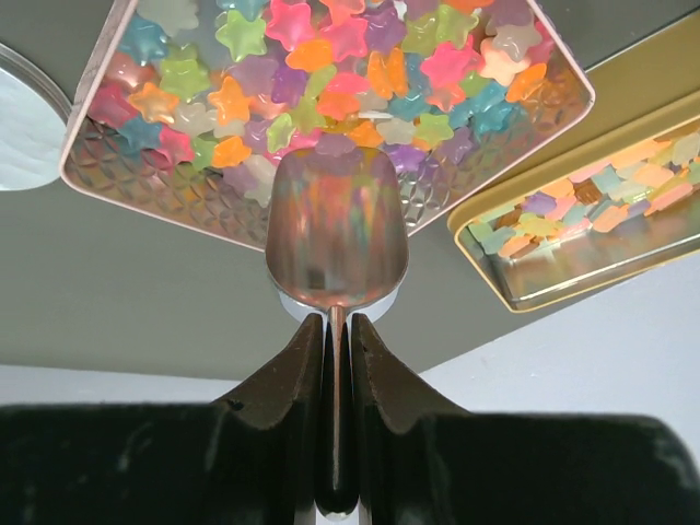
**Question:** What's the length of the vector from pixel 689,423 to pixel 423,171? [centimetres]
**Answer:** 41.8 centimetres.

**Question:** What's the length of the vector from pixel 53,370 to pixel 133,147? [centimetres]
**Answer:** 36.6 centimetres.

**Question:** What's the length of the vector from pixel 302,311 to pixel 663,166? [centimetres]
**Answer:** 29.6 centimetres.

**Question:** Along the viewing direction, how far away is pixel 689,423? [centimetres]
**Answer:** 43.6 centimetres.

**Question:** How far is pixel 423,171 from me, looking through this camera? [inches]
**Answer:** 10.0 inches.

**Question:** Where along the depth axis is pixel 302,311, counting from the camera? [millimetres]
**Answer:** 158 millimetres.

